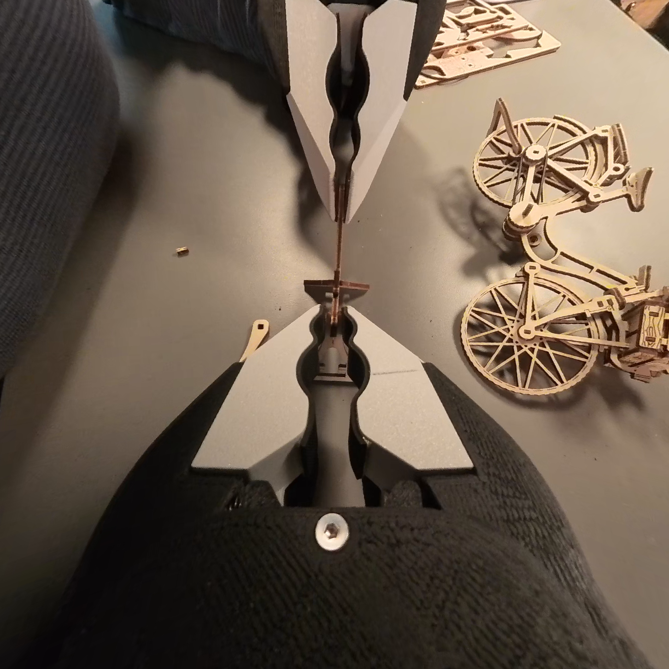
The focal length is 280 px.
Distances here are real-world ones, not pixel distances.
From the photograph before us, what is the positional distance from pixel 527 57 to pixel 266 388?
0.40 metres

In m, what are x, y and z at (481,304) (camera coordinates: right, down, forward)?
(0.090, -0.018, 0.174)

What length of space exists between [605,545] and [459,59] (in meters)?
0.38

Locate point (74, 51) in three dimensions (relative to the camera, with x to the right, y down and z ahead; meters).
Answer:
(-0.140, -0.152, 0.154)

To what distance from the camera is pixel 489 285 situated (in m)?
0.18

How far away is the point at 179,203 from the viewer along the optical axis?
197mm

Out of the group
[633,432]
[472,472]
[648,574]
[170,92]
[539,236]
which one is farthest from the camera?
[170,92]

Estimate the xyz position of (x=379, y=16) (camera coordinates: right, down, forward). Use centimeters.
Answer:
(2.2, -15.3, 13.7)

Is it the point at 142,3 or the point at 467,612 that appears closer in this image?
the point at 467,612

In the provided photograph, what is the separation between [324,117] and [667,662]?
0.28 m

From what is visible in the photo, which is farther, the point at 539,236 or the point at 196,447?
the point at 539,236

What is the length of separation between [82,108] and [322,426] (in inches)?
8.77

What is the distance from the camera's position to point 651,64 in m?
0.28

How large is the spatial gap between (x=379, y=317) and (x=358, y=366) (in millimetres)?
73

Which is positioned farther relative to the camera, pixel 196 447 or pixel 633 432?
pixel 633 432

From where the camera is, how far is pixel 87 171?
17.4 centimetres

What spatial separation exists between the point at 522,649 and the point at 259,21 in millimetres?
227

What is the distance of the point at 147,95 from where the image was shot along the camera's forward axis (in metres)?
0.24

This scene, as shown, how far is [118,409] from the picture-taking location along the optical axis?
14.6cm

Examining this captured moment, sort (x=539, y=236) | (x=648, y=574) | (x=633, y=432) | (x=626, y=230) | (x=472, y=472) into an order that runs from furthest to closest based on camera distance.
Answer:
(x=626, y=230) → (x=539, y=236) → (x=633, y=432) → (x=648, y=574) → (x=472, y=472)

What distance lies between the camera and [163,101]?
0.24 meters

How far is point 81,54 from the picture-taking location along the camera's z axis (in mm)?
159

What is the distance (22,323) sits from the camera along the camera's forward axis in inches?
5.94
